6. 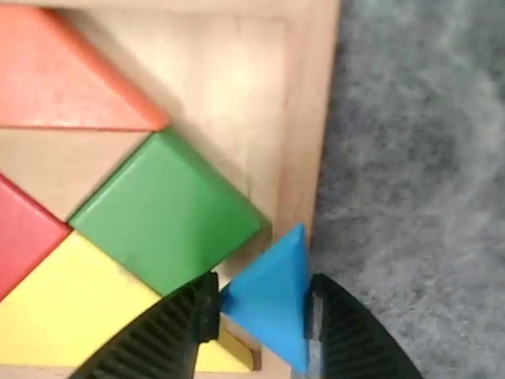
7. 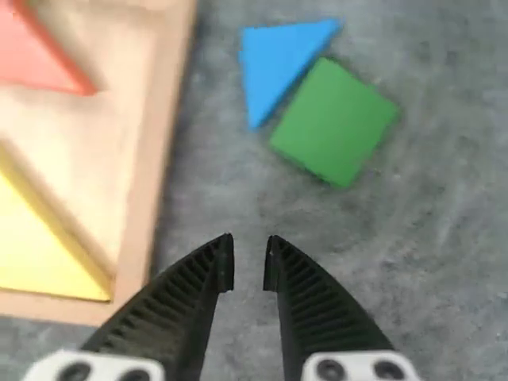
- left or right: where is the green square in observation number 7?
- Right
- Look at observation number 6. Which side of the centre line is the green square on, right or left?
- Left
